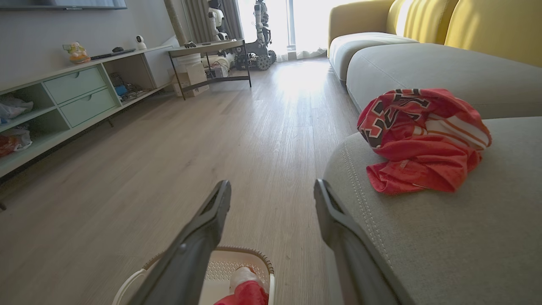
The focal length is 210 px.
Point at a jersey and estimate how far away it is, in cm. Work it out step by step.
Location: (419, 135)
Edges: (422, 89), (427, 189)
Apparent size = √((427 − 422)² + (189 − 89)²) = 100 px
Real size ≈ 13.3 cm
Depth = focal length × real size / apparent size = 210 × 13.3 / 100 = 27.9 cm
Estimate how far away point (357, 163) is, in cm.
38.5
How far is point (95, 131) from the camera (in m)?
1.845
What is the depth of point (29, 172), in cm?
134.1
